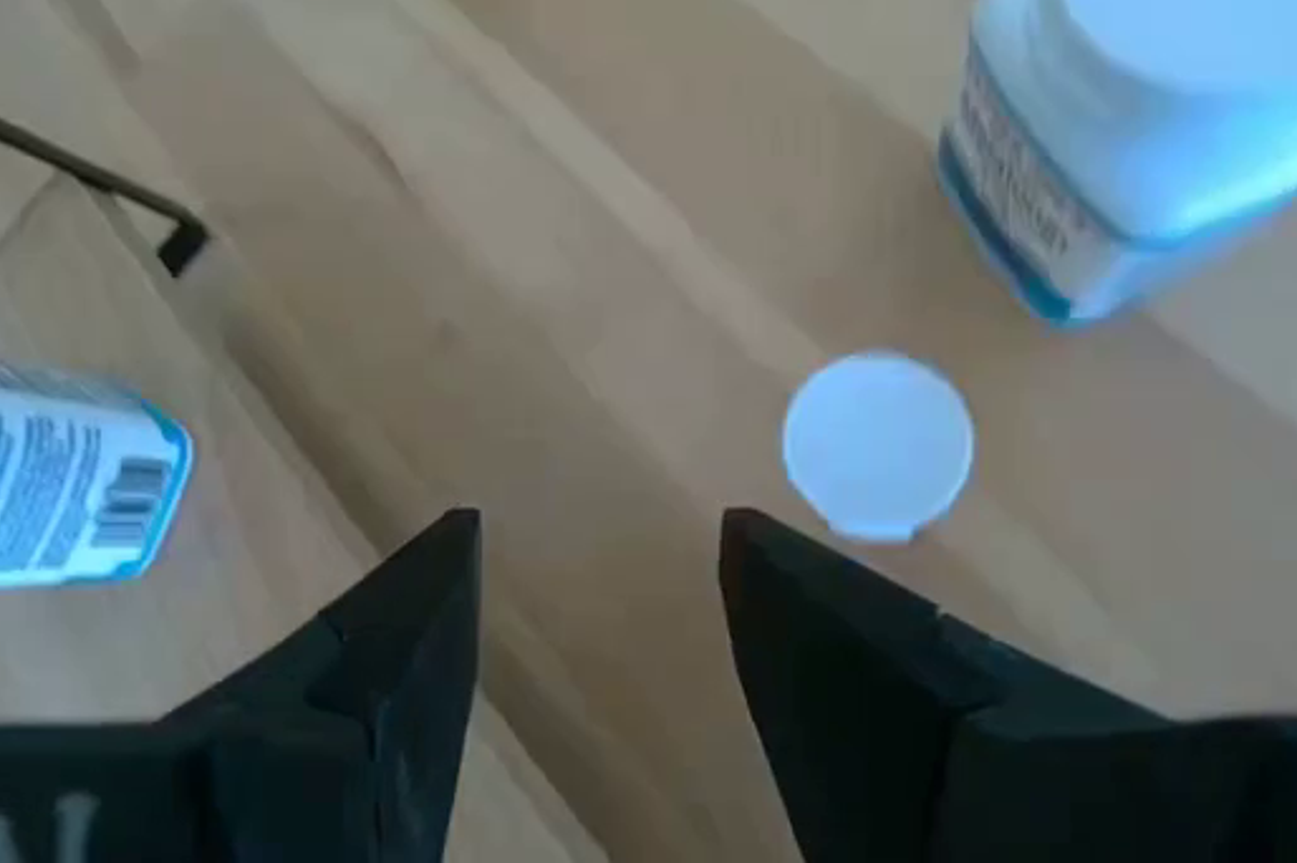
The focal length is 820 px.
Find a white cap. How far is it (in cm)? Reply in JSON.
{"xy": [879, 420], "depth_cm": 11.9}
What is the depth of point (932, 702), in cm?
6.4
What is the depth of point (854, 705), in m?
0.076
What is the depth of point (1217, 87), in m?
0.092
